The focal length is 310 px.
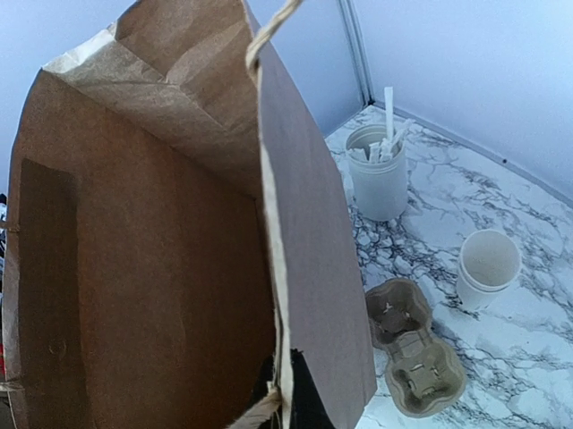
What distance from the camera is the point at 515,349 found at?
0.342 metres

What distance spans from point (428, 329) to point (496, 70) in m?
0.491

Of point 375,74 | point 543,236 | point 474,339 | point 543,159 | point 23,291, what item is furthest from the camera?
point 375,74

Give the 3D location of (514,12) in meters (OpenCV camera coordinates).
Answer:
(0.395, -0.336, 0.336)

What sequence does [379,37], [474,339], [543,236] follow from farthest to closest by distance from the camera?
[379,37], [543,236], [474,339]

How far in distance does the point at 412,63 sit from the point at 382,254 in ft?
1.513

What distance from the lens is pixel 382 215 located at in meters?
0.564

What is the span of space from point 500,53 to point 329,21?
42.2cm

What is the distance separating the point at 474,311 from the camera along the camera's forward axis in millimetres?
405

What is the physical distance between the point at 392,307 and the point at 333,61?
2.031 ft

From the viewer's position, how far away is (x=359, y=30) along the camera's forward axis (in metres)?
0.697

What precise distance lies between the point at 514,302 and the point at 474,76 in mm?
444

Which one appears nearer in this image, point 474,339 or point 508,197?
point 474,339

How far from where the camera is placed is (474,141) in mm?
618

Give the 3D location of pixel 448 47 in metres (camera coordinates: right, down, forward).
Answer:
(0.351, -0.342, 0.514)

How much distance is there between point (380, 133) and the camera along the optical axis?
1.731ft

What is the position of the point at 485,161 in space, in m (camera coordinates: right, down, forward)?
(0.450, -0.111, 0.565)

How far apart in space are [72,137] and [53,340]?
10.4cm

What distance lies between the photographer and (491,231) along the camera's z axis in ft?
1.171

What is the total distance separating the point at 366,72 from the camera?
2.590ft

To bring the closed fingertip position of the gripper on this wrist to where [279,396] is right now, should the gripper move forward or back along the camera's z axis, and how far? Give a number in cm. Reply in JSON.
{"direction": "back", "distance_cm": 2.2}

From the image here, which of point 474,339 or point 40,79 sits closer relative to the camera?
point 40,79

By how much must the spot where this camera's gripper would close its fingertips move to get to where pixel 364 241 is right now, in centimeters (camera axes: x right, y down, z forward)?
(15.9, 0.4, 46.7)

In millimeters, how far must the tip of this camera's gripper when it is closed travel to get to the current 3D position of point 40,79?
170

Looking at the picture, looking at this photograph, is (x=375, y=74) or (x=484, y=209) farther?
(x=375, y=74)

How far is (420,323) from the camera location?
0.404 metres

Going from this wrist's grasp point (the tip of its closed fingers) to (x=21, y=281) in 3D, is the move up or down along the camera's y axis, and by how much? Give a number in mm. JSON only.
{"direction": "up", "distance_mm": 21}
